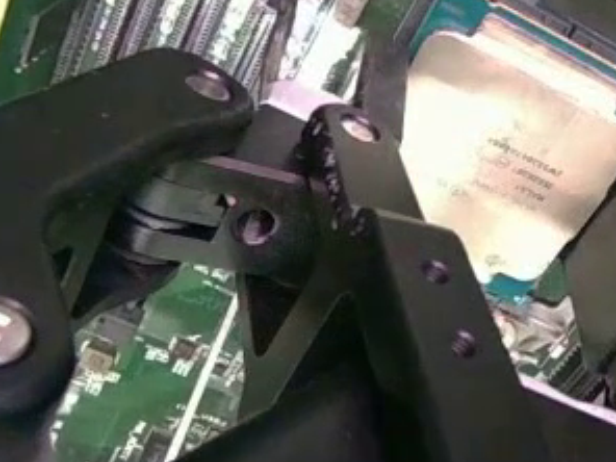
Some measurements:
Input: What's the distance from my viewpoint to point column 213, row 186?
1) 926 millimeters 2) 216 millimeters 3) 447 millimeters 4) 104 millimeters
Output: 4)
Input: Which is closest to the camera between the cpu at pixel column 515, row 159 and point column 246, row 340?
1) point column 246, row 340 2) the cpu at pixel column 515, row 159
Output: 1)
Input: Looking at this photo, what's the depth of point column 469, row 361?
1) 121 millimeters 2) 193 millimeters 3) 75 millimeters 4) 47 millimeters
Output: 3)
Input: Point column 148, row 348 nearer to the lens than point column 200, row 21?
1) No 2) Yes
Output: 1)
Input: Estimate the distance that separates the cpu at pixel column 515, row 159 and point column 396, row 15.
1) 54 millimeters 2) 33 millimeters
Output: 2)
